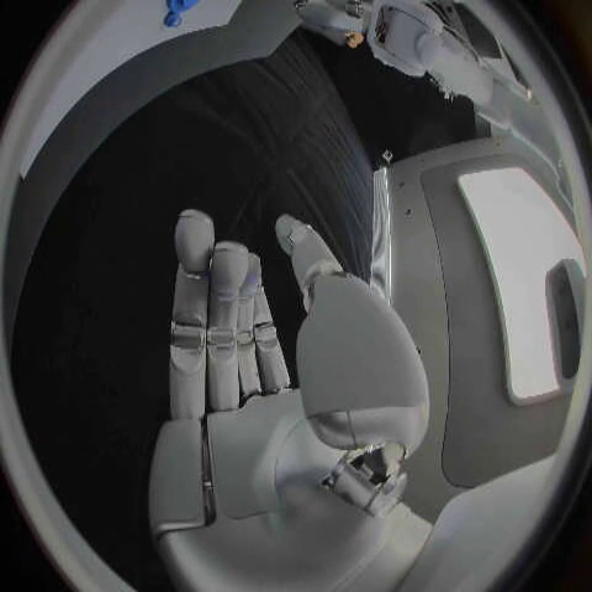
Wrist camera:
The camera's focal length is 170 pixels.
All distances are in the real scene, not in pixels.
### What is the Euclidean distance between pixel (350, 269) and pixel (209, 207)? No need to be exact. Use a full sentence.
The distance separating pixel (350, 269) and pixel (209, 207) is roughly 1.14 m.

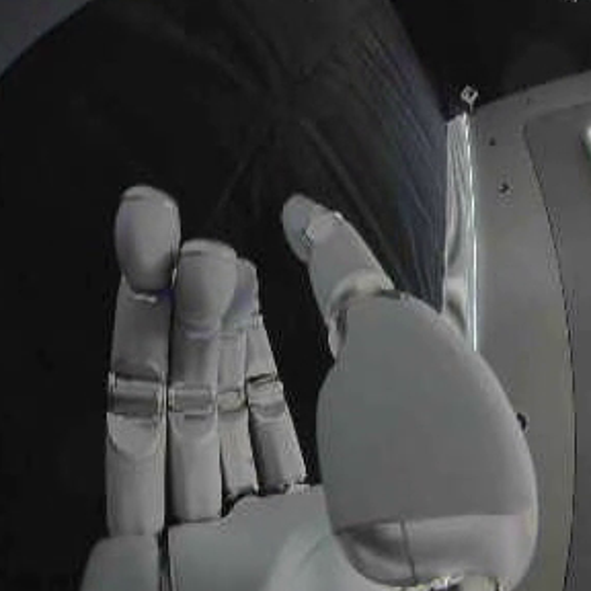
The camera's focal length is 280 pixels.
### What is the Euclidean distance between pixel (493, 239) and pixel (374, 243)? No need to be exact. Use a full sentence.
The distance separating pixel (493, 239) and pixel (374, 243) is roughly 1.07 m.

